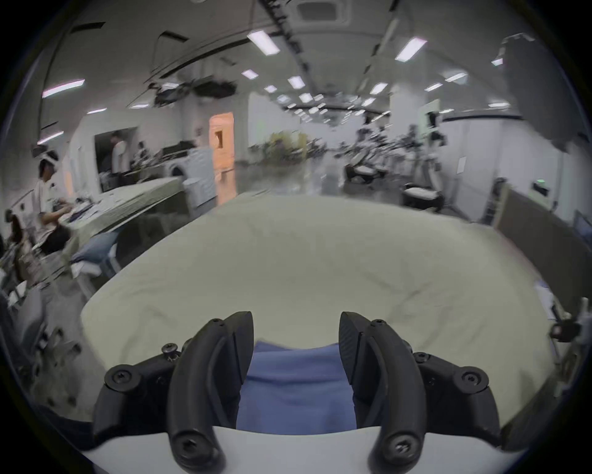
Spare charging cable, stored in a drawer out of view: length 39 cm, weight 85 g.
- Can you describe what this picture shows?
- Your two dark gripper fingers reach over a pale covered table with a piece of blue fabric between them, in a long, brightly lit room with people at the left and equipment further back.
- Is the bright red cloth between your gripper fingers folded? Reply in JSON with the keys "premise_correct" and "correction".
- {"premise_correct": false, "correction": "The cloth between the gripper fingers is blue, not bright red."}
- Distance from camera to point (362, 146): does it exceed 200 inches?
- no
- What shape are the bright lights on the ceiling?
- They are long, narrow rectangles.
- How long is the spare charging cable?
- 39 cm long.
